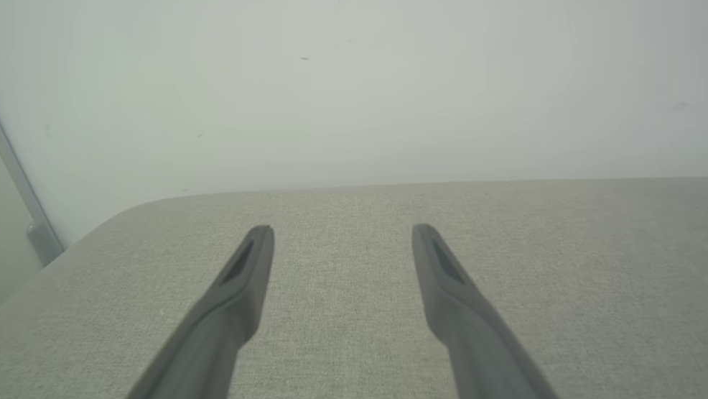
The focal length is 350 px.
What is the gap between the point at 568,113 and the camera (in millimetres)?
614

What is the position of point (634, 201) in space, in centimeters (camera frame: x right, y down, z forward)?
(33.2, 0.2, 40.5)

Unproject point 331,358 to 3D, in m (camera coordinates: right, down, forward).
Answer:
(-0.016, 0.110, 0.240)

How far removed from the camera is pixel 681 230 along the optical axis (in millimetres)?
343

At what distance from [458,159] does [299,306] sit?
0.475 metres

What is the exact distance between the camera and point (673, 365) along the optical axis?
8.49 inches

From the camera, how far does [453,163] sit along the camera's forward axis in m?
0.663

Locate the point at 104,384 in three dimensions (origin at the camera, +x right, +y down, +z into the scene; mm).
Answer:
(-173, 129, 234)

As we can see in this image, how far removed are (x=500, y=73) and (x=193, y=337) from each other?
25.11 inches

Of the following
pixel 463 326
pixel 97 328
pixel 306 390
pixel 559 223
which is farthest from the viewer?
pixel 559 223

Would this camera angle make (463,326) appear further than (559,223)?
No

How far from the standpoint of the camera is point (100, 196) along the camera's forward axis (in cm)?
74.0

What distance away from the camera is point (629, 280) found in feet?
0.931

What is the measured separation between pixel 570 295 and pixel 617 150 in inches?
20.08

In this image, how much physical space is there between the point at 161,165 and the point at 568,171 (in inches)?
31.25

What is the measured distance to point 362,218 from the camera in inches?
16.09

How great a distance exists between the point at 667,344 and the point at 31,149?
1013 millimetres

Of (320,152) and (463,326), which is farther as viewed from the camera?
(320,152)

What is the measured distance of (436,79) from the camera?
600 millimetres

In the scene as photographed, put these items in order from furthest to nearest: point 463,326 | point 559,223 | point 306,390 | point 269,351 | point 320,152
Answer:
point 320,152, point 559,223, point 269,351, point 306,390, point 463,326

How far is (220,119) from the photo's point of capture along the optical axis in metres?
0.652

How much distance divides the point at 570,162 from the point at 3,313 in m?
0.837

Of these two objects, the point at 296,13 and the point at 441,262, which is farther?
the point at 296,13
